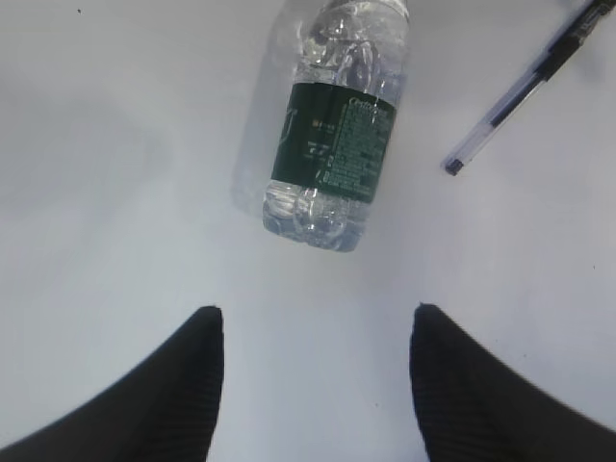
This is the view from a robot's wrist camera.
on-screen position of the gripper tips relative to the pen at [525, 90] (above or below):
below
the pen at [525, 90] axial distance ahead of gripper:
21.0 cm
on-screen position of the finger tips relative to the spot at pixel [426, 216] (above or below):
below
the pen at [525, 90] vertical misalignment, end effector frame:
3.8 cm up
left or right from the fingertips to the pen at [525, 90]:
right
